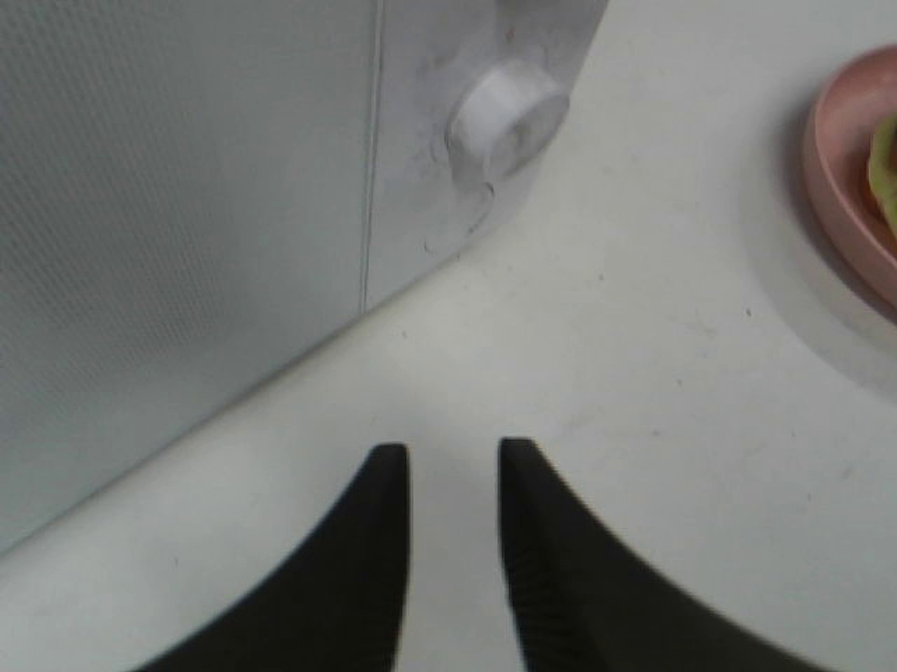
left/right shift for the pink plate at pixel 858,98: Right by 245 millimetres.
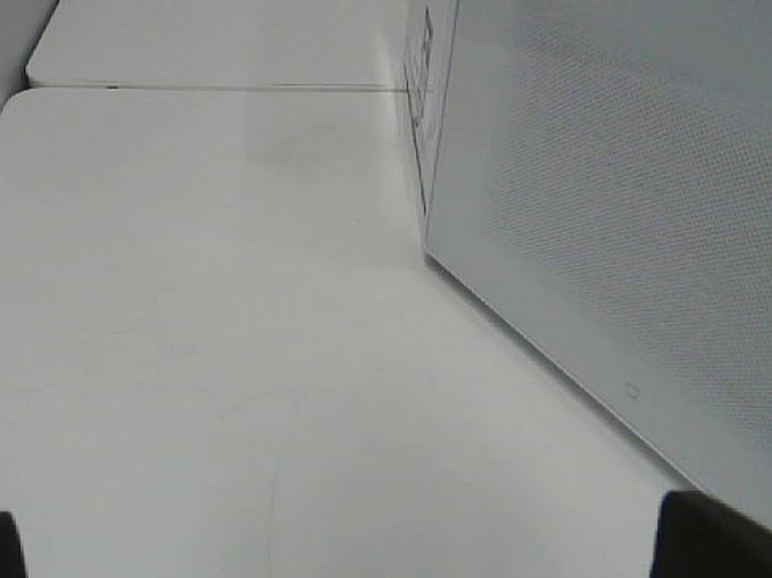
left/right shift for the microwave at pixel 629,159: Right by 140 millimetres.
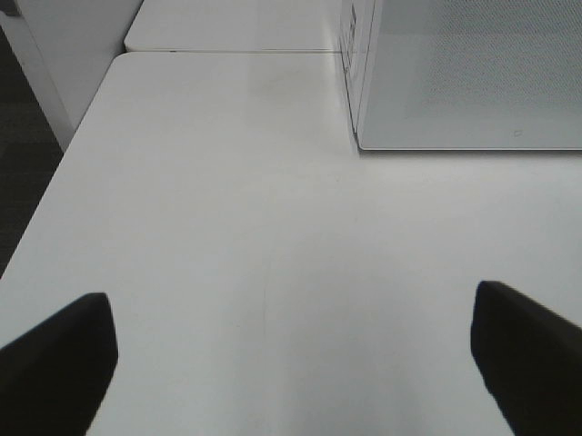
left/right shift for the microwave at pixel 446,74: Right by 164 millimetres.
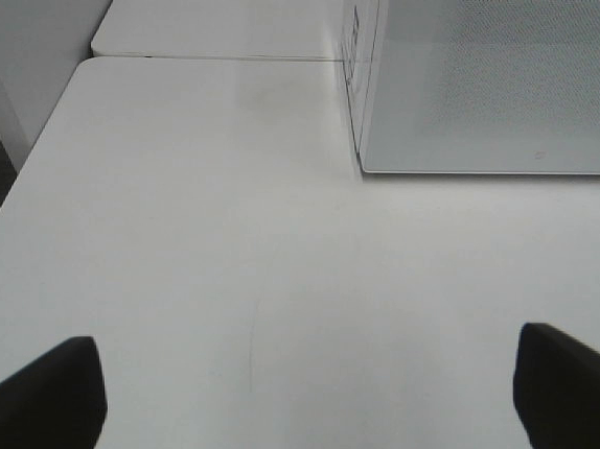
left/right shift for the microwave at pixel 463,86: Right by 145 millimetres.
